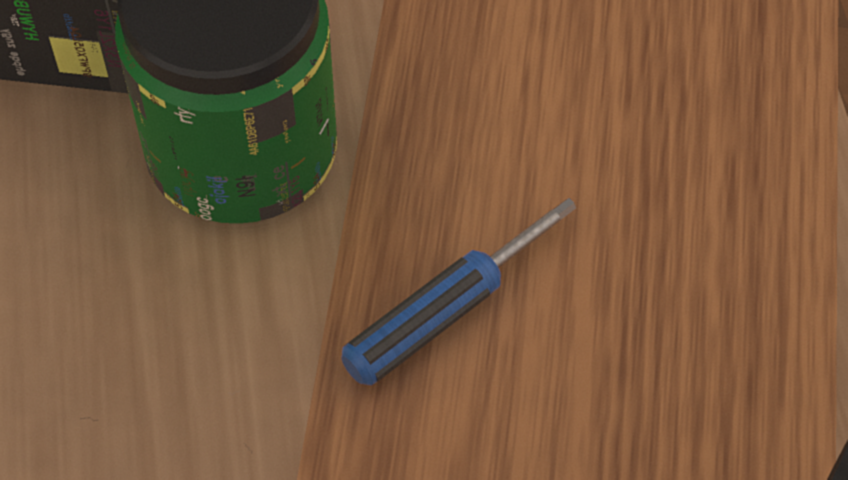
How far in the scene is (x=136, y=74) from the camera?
68.7 centimetres

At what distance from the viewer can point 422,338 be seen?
2.342 feet

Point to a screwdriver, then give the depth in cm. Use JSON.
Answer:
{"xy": [436, 305], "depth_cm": 71.5}

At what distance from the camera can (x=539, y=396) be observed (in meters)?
0.717

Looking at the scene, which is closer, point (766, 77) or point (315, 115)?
point (315, 115)

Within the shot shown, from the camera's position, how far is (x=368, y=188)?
30.33 inches

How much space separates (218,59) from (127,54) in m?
0.046

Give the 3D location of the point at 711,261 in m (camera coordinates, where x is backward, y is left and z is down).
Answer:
(-0.751, -0.129, 0.010)

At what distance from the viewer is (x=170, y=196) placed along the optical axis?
756mm

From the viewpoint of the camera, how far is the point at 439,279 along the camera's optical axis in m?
0.722

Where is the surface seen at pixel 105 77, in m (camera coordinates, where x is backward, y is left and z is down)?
(-0.788, 0.150, -0.077)

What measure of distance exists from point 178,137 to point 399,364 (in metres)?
0.134

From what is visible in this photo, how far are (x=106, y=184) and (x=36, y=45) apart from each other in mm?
72

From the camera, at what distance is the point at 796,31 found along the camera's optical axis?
81.8 cm

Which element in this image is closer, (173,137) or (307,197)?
(173,137)

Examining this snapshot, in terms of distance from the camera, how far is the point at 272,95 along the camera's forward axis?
682 millimetres

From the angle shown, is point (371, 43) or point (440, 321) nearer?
point (440, 321)

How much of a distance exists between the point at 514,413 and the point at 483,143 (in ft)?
0.457
